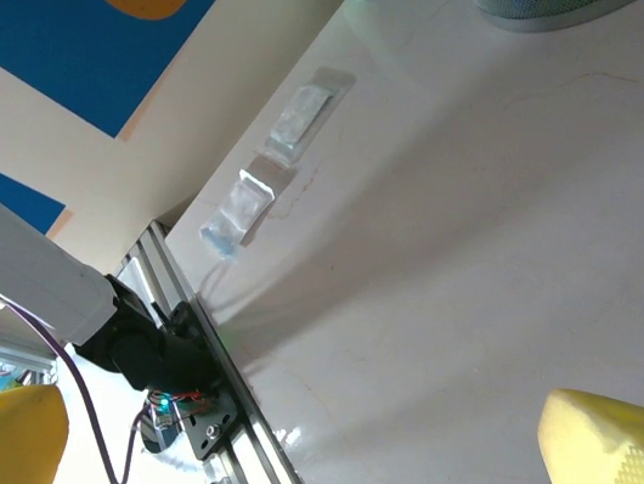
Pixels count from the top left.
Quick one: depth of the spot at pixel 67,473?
The depth is 0.621 m.
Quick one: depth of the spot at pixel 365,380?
The depth is 0.401 m.
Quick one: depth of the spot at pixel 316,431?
The depth is 0.408 m.
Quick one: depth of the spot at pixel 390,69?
The depth is 0.554 m.
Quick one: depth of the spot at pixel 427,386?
The depth is 0.366 m.
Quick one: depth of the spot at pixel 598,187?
The depth is 0.351 m.
